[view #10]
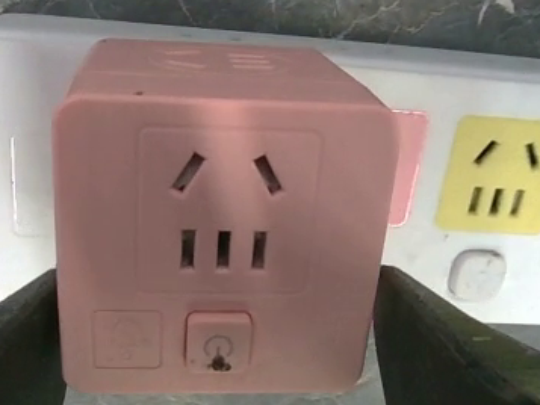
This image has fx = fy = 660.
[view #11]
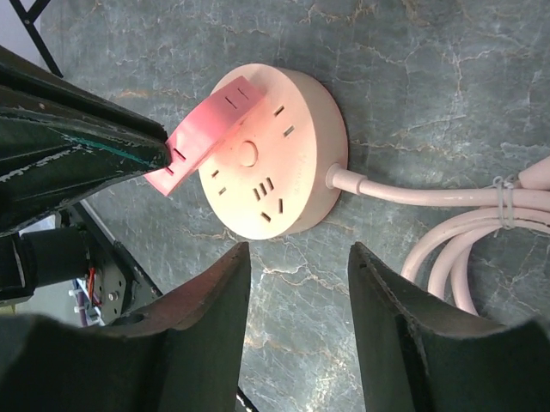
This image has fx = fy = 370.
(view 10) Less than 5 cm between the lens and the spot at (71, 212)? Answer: no
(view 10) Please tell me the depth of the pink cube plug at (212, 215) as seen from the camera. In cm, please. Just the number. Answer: 11.4
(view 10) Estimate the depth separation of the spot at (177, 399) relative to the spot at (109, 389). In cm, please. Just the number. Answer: 11.5
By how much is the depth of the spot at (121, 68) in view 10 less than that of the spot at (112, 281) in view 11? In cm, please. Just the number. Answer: 29.6
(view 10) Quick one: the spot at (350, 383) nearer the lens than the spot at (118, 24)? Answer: yes
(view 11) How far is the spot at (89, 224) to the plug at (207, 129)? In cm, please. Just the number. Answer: 34.2
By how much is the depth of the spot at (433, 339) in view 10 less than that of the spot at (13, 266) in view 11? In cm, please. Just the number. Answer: 27.4
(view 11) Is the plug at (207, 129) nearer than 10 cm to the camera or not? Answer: no
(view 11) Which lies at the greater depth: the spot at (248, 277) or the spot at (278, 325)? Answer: spot at (278, 325)
